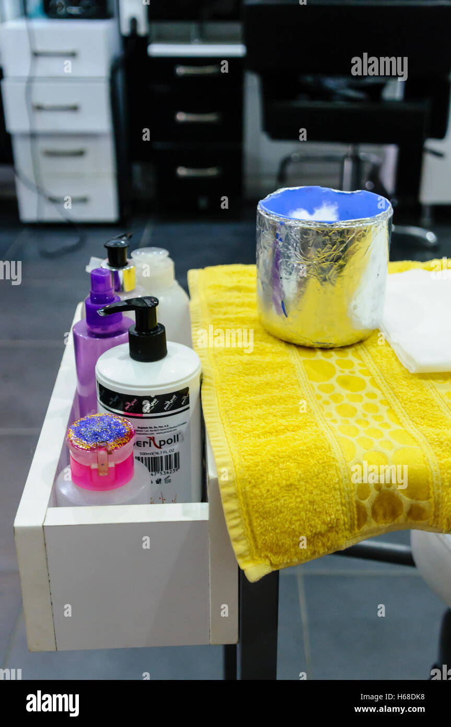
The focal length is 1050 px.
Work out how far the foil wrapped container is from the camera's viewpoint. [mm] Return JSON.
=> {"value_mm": 906}
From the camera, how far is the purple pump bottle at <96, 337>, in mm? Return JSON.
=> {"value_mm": 957}
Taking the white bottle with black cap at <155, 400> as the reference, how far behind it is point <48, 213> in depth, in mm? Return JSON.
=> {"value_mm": 2198}
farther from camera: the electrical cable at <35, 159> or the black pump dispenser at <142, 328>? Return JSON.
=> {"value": "electrical cable"}
